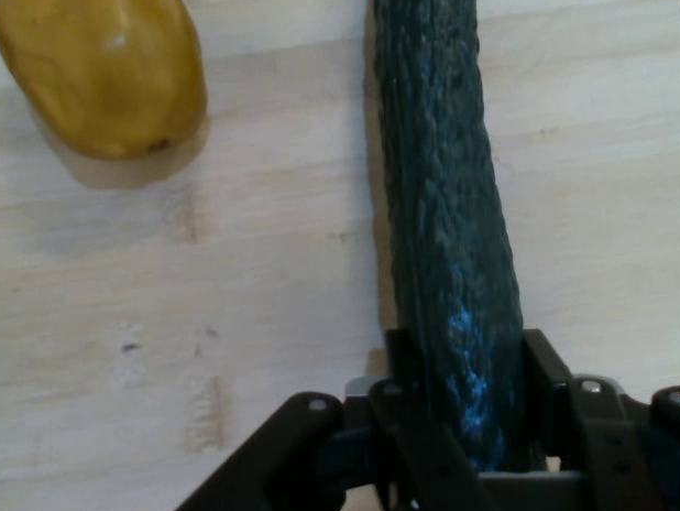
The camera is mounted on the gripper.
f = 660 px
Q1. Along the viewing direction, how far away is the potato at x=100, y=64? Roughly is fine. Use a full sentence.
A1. The potato at x=100, y=64 has a depth from the camera of 206 millimetres.

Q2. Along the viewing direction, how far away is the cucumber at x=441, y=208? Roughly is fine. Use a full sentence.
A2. The cucumber at x=441, y=208 has a depth from the camera of 172 millimetres.

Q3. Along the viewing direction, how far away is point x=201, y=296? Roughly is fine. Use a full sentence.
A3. Point x=201, y=296 has a depth from the camera of 240 millimetres.

